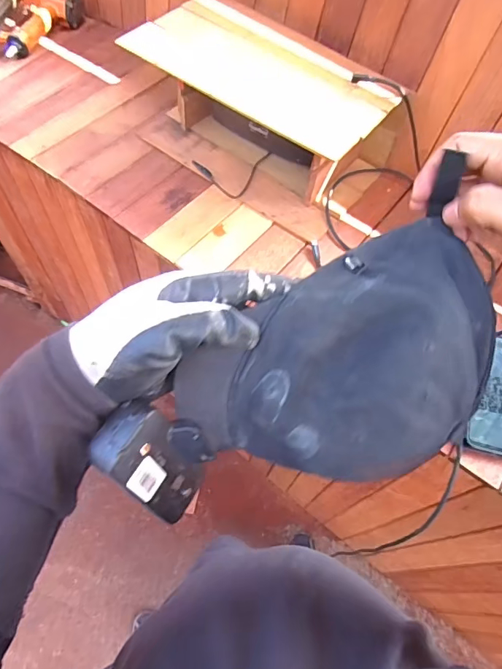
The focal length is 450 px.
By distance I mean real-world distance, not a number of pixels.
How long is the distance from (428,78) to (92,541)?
1334mm

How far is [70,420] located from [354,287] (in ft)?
0.622

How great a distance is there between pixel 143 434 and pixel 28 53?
986mm

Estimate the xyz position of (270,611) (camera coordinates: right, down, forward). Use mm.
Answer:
(13, 180, 294)

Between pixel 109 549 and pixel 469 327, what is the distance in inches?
49.19

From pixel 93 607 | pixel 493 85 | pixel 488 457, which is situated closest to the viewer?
pixel 488 457

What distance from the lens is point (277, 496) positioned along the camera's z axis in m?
1.319

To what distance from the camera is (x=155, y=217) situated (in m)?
0.735

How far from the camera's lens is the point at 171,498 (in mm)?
319

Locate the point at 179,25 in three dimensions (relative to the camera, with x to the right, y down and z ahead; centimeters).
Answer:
(-11.5, -50.2, 72.6)

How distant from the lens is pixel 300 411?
273mm

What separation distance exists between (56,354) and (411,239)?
0.239 m

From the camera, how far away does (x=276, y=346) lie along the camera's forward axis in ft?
0.892

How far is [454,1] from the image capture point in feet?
2.106

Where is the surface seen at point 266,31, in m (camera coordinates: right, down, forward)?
(0.026, -0.496, 0.731)

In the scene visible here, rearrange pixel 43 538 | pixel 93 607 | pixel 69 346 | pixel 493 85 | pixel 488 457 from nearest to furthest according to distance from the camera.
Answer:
pixel 69 346 < pixel 43 538 < pixel 488 457 < pixel 493 85 < pixel 93 607

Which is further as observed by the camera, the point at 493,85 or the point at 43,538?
the point at 493,85

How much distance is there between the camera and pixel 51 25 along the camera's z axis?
95.8cm

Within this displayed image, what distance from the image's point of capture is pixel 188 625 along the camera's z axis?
31.8 centimetres

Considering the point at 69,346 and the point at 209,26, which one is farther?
the point at 209,26

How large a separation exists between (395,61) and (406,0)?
0.080 m

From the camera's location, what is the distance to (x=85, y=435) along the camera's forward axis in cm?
28.0

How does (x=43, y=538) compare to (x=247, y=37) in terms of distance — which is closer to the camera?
(x=43, y=538)
